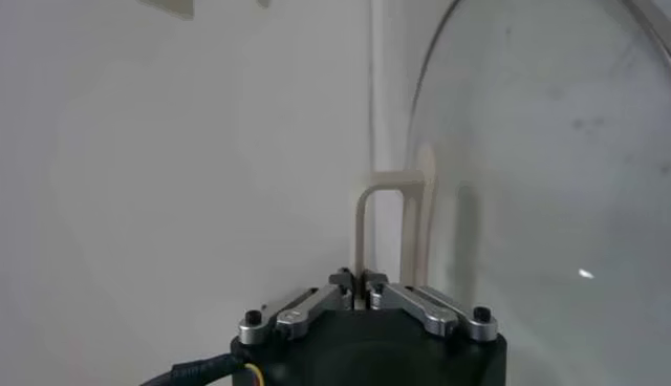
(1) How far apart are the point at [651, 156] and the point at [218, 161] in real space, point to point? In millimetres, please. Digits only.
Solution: 563
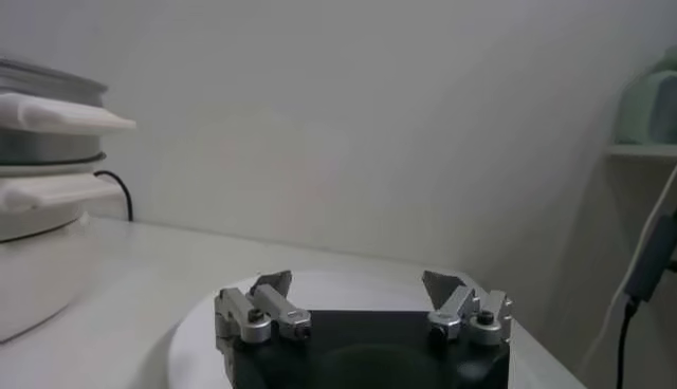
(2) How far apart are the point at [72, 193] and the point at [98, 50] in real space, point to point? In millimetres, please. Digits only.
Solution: 456
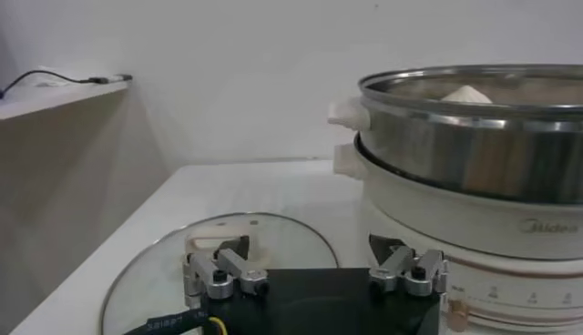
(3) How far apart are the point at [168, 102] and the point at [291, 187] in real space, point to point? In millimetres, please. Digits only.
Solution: 356
